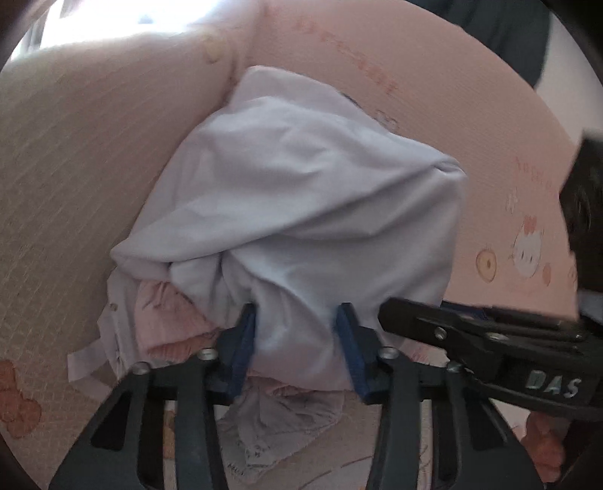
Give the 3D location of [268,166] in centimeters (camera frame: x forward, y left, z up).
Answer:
(11.7, 1.7, 4.5)

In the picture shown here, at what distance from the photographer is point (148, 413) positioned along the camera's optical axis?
47 millimetres

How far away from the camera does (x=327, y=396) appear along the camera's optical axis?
0.477 feet

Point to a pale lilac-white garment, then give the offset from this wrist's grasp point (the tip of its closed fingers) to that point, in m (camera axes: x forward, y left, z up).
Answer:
(301,196), offset (-0.016, -0.001, 0.062)

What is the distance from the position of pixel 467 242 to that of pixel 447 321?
32.5 centimetres

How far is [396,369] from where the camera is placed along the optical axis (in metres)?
0.06

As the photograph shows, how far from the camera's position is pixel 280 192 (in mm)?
117

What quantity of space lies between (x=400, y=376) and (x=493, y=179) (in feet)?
1.39

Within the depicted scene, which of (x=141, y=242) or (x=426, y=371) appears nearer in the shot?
(x=426, y=371)

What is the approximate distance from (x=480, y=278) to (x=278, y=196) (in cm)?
36.5

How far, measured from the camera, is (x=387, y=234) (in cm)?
11.8

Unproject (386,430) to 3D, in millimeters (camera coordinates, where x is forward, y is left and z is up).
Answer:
(44, -23, -47)

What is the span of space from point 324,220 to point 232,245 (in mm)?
48

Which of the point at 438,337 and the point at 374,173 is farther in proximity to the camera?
the point at 374,173

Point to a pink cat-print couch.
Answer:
[75,150]

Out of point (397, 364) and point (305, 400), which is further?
point (305, 400)

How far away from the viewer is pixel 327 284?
0.12 m

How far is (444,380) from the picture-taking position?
60 mm

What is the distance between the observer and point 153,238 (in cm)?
11.8
